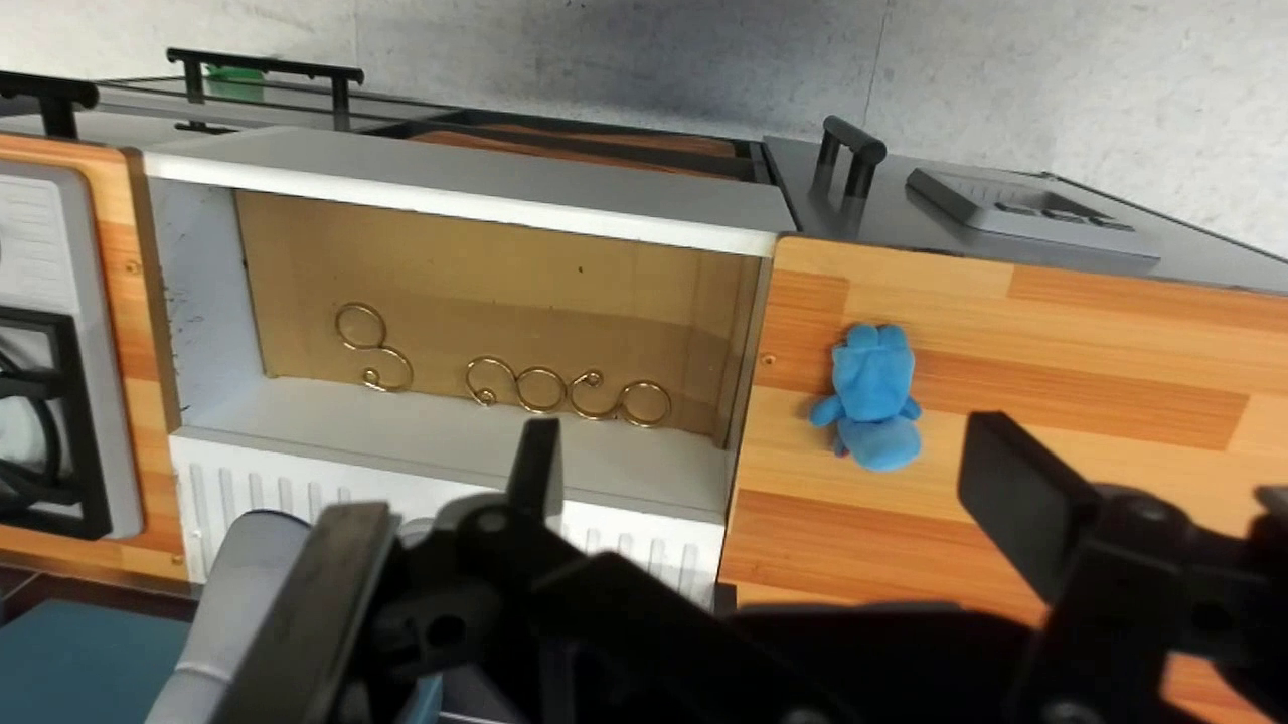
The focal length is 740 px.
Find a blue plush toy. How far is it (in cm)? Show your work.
Pixel: (869, 408)
Edges: (865, 325), (865, 468)
Size in the image = 468 - 325 = 143 px
Physical size ~ 6.2 cm
Distance = focal length * physical size / size in the image = 740 * 6.2 / 143 = 32.1 cm
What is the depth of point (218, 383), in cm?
49.7
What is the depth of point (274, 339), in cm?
53.5
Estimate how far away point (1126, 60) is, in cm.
79.2
